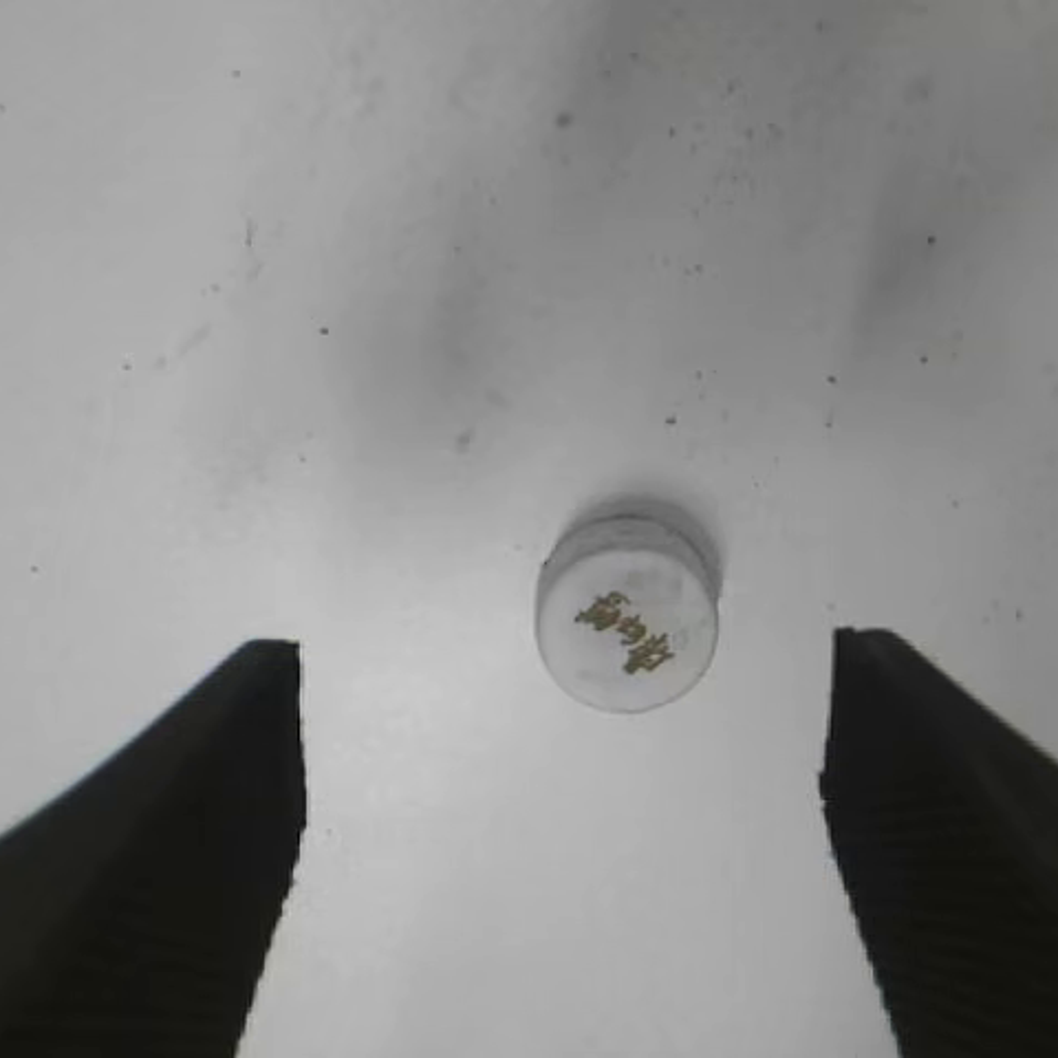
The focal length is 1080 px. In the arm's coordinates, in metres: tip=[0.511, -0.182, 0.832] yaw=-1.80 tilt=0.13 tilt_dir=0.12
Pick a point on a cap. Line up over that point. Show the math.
Cap: at (627, 613)
Going straight down, the gripper lands at: (577, 578)
Error right in the image ~ 0.007 m
Error up in the image ~ -0.005 m
Image right, in the arm's axes = (cos(yaw), sin(yaw)) = (cos(-1.80), sin(-1.80)) = (-0.227, -0.974)
Image up, in the arm's axes = (-sin(yaw), cos(yaw)) = (0.974, -0.227)
Move = error right * image right + error up * image up = 0.007 * (-0.227, -0.974) + (-0.005) * (0.974, -0.227) = (-0.006, -0.006) m
Target = tip + move = (0.511, -0.182) + (-0.006, -0.006) = (0.505, -0.188) m
Length of the move = sqrt((-0.006)**2 + (-0.006)**2) = 0.008 m
Lined up to begin with (within 0.02 m)? 0.008 < 0.02, so yes
